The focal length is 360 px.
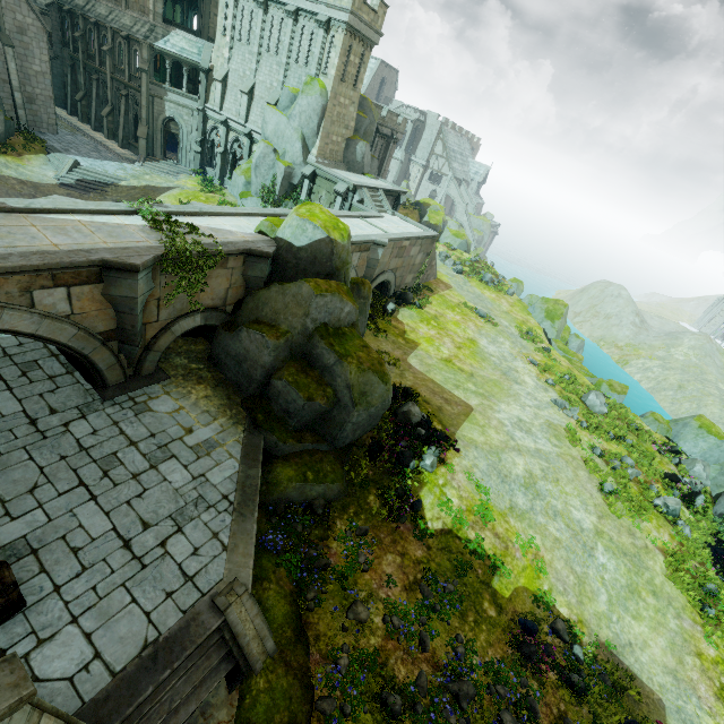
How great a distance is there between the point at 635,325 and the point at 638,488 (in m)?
54.6

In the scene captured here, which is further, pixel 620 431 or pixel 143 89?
pixel 143 89

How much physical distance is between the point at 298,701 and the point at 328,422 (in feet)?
25.9

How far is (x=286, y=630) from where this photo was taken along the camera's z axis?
9.66m

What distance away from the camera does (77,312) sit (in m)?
10.5

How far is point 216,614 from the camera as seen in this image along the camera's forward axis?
8648mm

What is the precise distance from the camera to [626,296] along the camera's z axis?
64.1 meters

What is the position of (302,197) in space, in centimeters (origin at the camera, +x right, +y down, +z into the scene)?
(-486, -1346, 2961)

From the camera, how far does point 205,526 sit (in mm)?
10195

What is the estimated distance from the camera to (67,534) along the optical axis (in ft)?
29.4

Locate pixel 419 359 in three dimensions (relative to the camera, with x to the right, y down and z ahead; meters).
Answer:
(3.42, -0.17, 21.66)

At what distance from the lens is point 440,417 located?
17.7 metres

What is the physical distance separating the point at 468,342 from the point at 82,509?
2302 centimetres

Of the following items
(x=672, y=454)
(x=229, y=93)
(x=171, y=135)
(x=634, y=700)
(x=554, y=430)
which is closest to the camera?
(x=634, y=700)

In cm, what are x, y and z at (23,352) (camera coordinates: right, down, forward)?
(-1203, -34, 1285)

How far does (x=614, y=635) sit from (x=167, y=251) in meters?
20.4

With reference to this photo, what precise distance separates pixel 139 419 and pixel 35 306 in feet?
14.7

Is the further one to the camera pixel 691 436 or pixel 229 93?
pixel 229 93

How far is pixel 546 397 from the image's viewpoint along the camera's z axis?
23188 mm

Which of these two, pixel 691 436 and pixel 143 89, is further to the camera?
pixel 143 89

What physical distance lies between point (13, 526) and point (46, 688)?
3771 mm

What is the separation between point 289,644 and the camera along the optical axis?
9461mm

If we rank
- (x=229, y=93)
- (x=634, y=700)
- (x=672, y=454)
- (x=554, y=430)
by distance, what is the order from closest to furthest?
(x=634, y=700) → (x=554, y=430) → (x=672, y=454) → (x=229, y=93)
